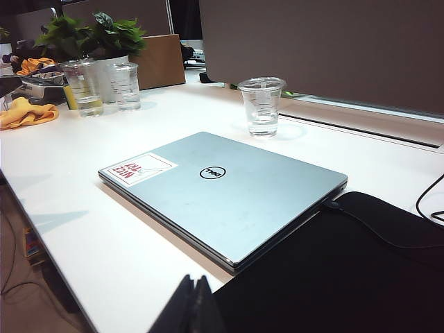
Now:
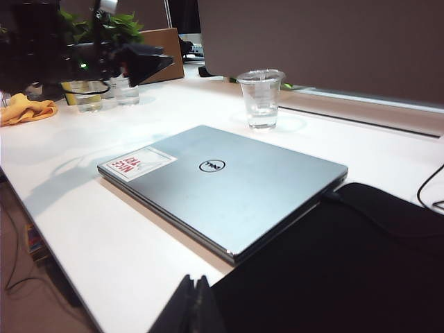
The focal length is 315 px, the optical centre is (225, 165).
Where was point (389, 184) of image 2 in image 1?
[389, 194]
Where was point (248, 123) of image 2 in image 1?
[249, 130]
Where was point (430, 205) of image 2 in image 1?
[429, 216]
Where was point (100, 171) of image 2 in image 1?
[100, 177]
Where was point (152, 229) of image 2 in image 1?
[152, 235]
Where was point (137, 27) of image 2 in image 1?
[139, 33]
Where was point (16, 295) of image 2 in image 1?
[13, 299]
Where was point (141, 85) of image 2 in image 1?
[142, 90]
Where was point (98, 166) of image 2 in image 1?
[99, 172]
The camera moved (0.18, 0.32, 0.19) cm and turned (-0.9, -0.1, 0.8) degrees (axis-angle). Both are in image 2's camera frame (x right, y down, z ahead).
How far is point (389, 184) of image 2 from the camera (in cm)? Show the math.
Same point in image 1: (389, 194)
Lens distortion: small
Without the rotation = (389, 194) rotated by (0.9, 0.1, -0.8) degrees = (390, 187)
Parallax in y = 187 - 184 = 3 px, too small to triangulate
Depth by eye ≈ 42.3 cm
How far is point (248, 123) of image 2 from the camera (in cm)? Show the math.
Same point in image 1: (249, 130)
Lens distortion: small
Without the rotation = (249, 130) rotated by (0.9, 0.1, -0.8) degrees = (249, 125)
Parallax in y = 125 - 123 = 2 px, too small to triangulate
Depth by eye ≈ 66.3 cm
